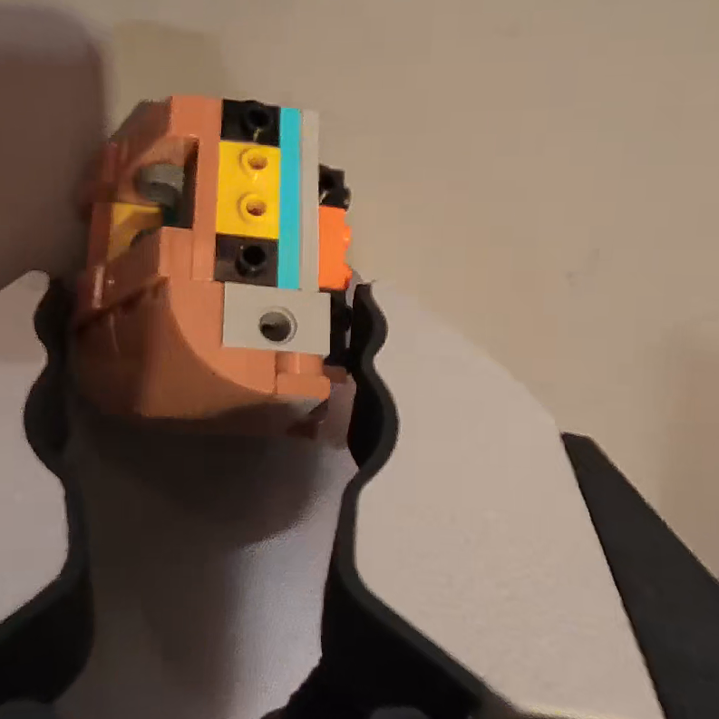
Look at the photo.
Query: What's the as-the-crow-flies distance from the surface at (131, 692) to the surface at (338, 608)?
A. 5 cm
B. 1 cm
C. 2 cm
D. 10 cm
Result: D.
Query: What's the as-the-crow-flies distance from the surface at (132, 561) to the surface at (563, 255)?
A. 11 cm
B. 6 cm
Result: A.
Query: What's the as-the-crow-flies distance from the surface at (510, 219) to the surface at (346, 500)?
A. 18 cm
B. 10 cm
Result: B.
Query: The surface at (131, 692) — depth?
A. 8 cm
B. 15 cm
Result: B.
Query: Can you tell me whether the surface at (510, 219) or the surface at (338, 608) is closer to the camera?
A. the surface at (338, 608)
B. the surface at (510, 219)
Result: A.
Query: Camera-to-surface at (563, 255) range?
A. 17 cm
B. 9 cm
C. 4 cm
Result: A.
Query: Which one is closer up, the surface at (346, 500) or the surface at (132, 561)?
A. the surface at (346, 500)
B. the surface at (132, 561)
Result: A.
